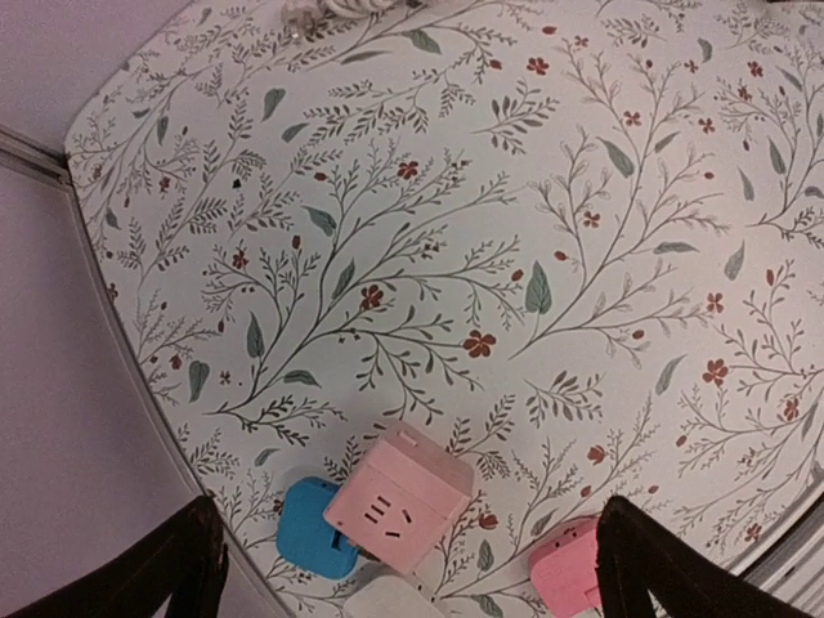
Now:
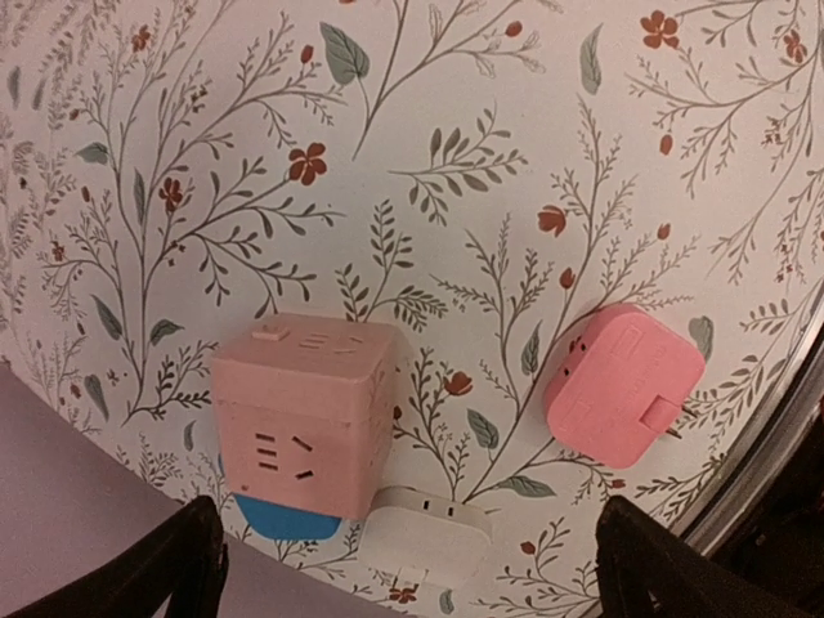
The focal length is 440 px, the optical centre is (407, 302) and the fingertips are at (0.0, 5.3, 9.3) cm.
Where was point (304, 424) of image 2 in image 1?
[417, 505]
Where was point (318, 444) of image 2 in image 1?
[417, 521]
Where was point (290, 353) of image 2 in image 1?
[425, 459]
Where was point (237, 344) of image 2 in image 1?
[392, 435]
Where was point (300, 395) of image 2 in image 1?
[427, 489]
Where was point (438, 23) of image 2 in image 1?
[600, 306]
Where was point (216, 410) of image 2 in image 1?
[362, 469]
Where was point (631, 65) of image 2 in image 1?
[688, 386]
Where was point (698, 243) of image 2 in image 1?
[668, 504]
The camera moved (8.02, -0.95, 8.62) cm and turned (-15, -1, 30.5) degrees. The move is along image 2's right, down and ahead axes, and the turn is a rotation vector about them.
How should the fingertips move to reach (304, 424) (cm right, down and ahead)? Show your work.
Same point in image 1: (417, 505)
Lens distortion: too large to triangulate
Estimated depth ≈ 14.0 cm
Right of the camera ≈ -3.5 cm
Down from the camera ≈ 4.1 cm
From the fingertips = (right, down, depth) − fingertips = (-3.5, 4.1, 14.0) − (0.0, 5.3, 9.3) = (-3.5, -1.2, 4.7) cm
Between the fingers? no
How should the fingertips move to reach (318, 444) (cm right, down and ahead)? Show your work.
Same point in image 1: (417, 521)
Lens distortion: too large to triangulate
Estimated depth ≈ 14.1 cm
Right of the camera ≈ -3.0 cm
Down from the camera ≈ 4.8 cm
From the fingertips = (right, down, depth) − fingertips = (-3.0, 4.8, 14.1) − (0.0, 5.3, 9.3) = (-3.0, -0.5, 4.8) cm
Between the fingers? no
